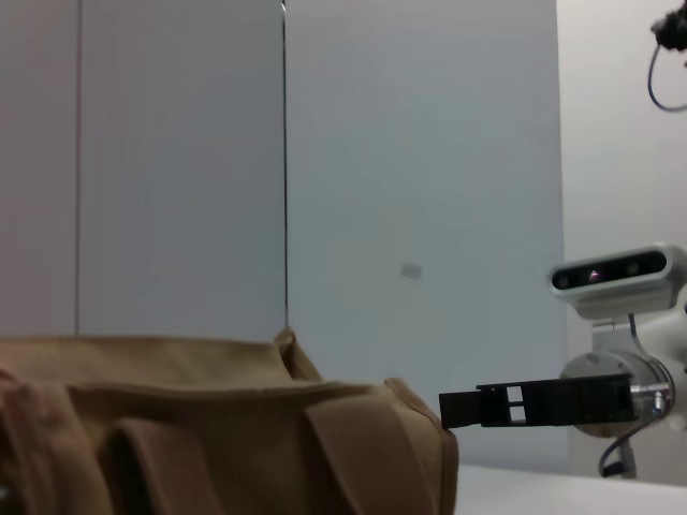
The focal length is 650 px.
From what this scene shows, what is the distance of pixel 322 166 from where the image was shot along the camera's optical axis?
96.3 centimetres

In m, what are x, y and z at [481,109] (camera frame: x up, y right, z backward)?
(0.203, 0.196, -0.886)

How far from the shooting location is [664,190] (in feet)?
5.937

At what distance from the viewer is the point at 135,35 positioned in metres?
0.702

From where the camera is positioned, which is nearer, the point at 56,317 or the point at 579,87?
the point at 56,317

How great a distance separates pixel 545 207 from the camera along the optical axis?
854 millimetres

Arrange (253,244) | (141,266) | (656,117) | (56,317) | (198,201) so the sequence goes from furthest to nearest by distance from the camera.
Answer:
(656,117), (253,244), (198,201), (141,266), (56,317)

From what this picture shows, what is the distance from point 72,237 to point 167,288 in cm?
14.2

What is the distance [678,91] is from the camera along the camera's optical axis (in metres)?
1.790

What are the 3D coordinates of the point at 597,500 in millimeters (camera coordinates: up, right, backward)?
(-264, 286, -725)

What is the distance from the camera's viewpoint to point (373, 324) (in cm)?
93.0

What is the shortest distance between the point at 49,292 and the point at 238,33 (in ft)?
1.492

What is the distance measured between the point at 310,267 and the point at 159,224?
0.291 metres

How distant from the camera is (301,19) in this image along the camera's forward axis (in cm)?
98.1

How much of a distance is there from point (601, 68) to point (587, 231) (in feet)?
1.509

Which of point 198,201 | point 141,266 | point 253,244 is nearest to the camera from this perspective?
point 141,266

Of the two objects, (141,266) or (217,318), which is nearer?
(141,266)

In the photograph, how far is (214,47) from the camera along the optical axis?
2.711ft

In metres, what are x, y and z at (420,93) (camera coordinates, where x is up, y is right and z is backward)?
(0.233, 0.117, -0.915)

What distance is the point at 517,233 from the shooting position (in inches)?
34.04

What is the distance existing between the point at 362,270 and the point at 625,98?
4.181ft

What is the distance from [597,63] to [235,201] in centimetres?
141.0

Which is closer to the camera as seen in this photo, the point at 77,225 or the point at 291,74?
the point at 77,225
